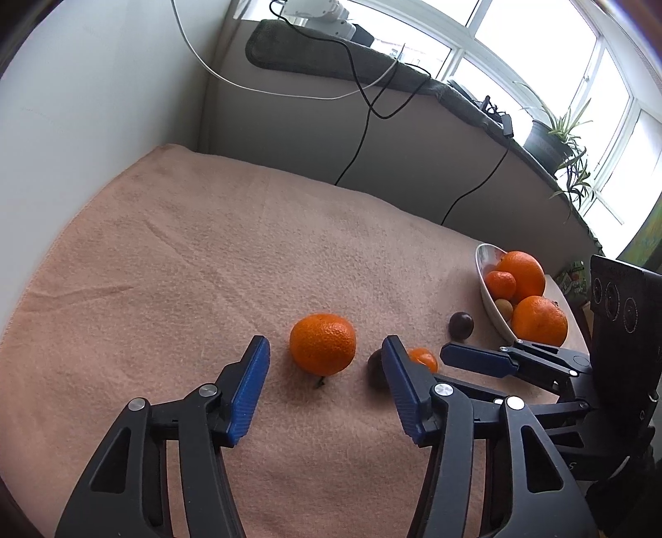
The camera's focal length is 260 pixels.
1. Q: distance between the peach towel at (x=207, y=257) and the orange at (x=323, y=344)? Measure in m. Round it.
about 0.11 m
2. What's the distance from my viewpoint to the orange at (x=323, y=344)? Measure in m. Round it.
about 0.13 m
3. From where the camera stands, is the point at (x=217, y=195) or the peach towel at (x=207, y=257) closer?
the peach towel at (x=207, y=257)
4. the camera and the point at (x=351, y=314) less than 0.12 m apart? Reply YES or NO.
NO
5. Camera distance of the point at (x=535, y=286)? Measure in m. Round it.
about 0.23 m
